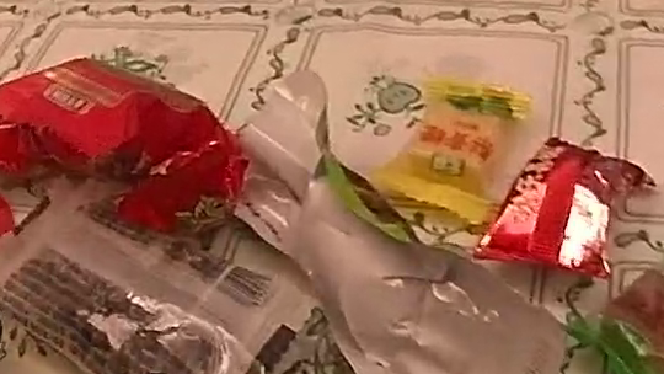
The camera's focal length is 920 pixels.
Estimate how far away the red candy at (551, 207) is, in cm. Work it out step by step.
True size ≈ 2.8 cm
Edges: (509, 187), (610, 236)
Size in the image = √((610 - 509)² + (236 - 187)²) = 112 px
Distance from the camera = focal length × true size / size in the image = 920 × 2.8 / 112 = 23.0 cm
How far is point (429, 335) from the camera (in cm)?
19.9
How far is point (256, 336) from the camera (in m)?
0.202
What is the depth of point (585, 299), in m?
0.220
